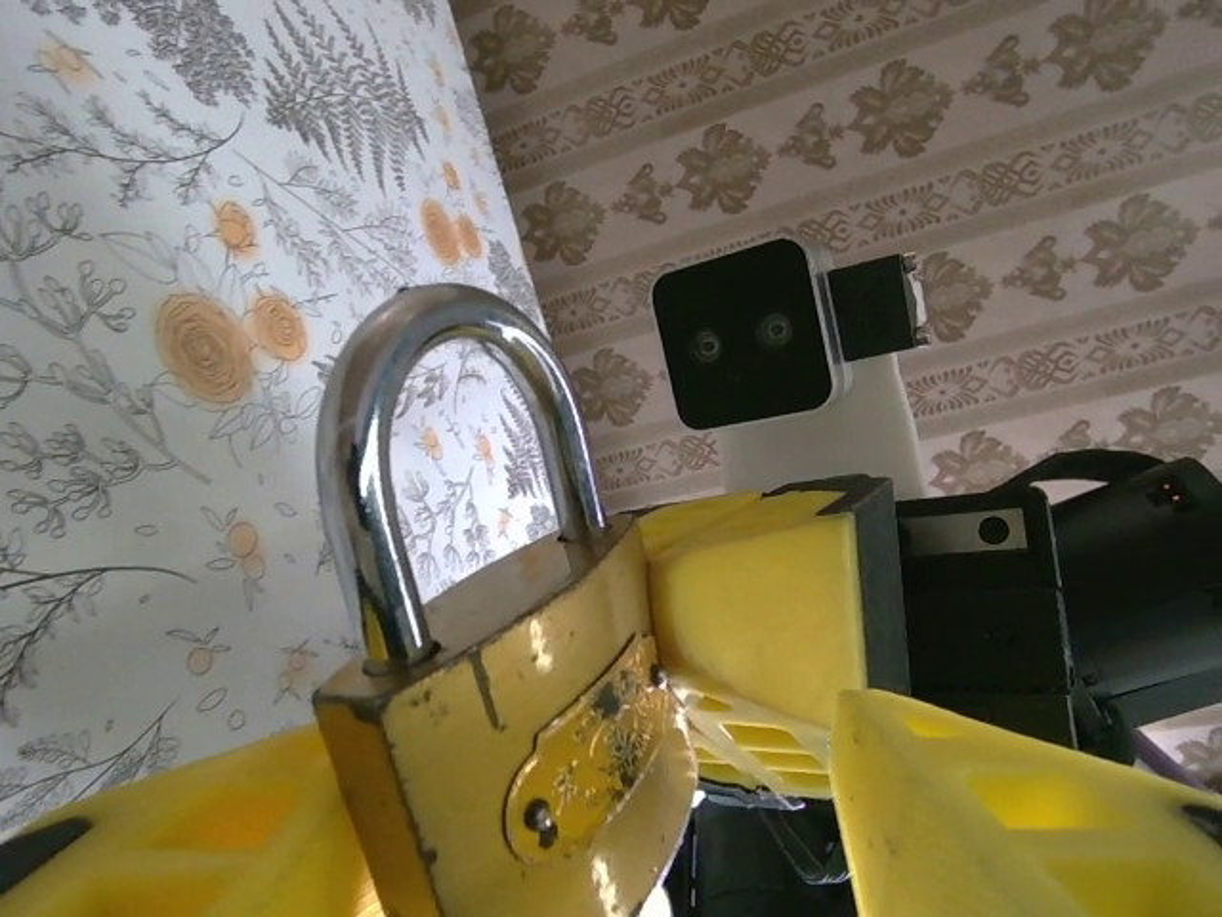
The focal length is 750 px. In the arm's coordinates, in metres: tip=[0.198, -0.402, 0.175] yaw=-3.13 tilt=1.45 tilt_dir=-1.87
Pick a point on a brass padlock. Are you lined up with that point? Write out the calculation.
Brass padlock: pixel (499, 734)
Spot straight below the gripper: (631, 732)
Offset right in the picture ≈ -0.027 m
Offset up in the picture ≈ -0.011 m
Picture right, in the arm's axes = (cos(yaw), sin(yaw)) = (cos(-3.13), sin(-3.13)) = (-1.000, -0.012)
Picture up, in the arm's axes = (-sin(yaw), cos(yaw)) = (0.012, -1.000)
Move = offset right × picture right + offset up × picture up = -0.027 × (-1.000, -0.012) + (-0.011) × (0.012, -1.000) = (0.027, 0.011) m
Goal = tip + move = (0.198, -0.402) + (0.027, 0.011) = (0.225, -0.391) m
Distance to move = √(0.027² + 0.011²) = 0.029 m
Lined up (within 0.02 m)? 0.029 ≥ 0.02, so no
